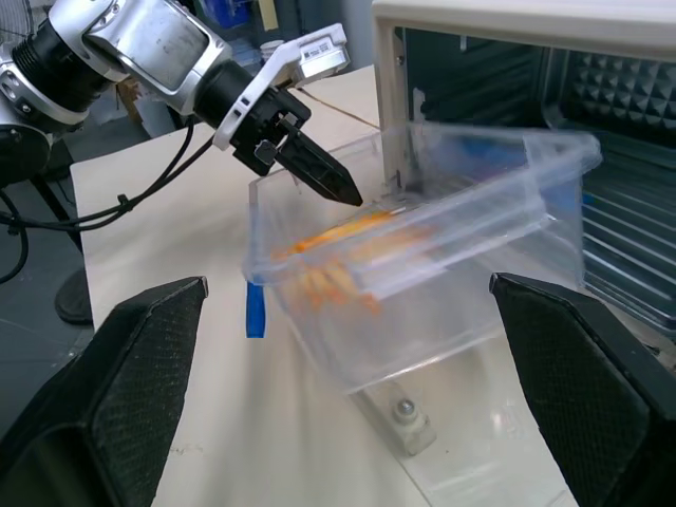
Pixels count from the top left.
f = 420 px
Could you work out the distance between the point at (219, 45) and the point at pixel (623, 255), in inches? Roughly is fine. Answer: 12 inches
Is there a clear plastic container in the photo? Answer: Yes, a clear plastic container is in view.
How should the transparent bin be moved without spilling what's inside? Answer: Grip it firmly by its rim or sides and keep it level while moving it slowly.
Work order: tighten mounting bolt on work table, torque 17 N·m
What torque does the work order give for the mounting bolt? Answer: The work order gives a torque of 17 N·m.
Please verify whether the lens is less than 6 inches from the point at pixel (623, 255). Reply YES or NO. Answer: NO
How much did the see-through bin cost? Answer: The photo can't tell me that.
